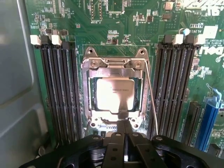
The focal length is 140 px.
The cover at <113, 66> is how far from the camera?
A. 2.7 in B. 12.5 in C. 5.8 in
C
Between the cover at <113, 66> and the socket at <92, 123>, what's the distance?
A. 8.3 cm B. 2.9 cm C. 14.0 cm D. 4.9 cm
A
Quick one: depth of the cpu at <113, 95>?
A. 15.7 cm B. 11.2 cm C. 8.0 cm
A
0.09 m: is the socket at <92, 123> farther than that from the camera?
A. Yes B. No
A
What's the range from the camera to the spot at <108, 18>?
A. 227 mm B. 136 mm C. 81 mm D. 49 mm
B
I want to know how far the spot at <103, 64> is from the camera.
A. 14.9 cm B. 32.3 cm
A
